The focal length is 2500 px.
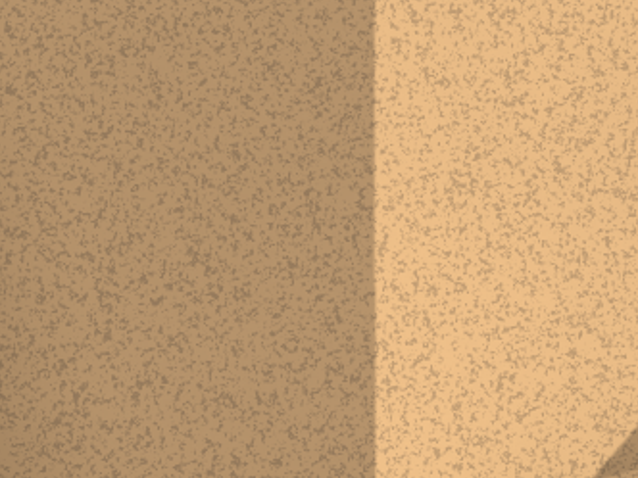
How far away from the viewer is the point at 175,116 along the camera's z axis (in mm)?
490

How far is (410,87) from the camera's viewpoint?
49.4 cm

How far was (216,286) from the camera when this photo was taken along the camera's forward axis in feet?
1.61

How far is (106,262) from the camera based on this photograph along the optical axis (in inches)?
19.28
